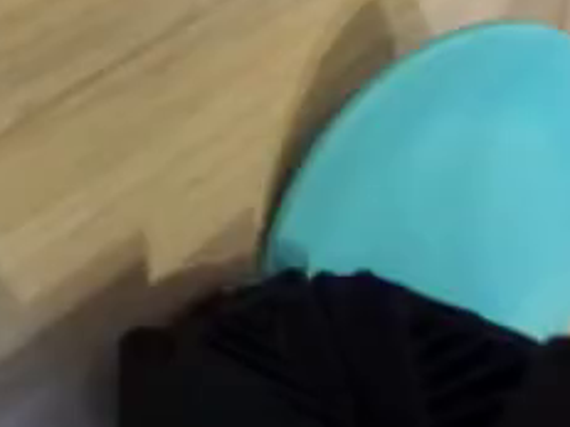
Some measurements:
[INFO] lens-to-point at (233,171) distance: 0.185 m
[INFO] sensor-to-point at (450,280) distance: 0.224 m
[INFO] point-to-point distance the point at (366,322)–the point at (62,107): 0.075 m
[INFO] less depth (the point at (62,107) vs the point at (317,8)): the point at (62,107)
